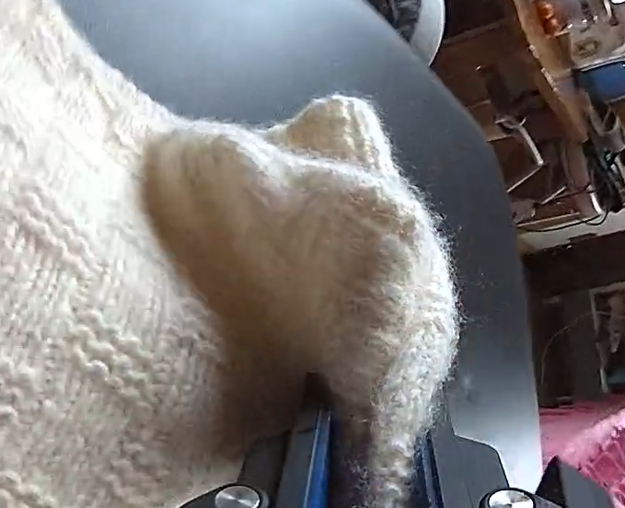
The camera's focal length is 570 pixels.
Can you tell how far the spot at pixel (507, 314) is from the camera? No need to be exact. 58 cm
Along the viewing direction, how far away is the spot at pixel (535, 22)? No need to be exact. 110 cm
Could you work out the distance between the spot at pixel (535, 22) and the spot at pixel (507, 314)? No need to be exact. 82 cm
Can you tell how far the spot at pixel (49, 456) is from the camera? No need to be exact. 13 cm
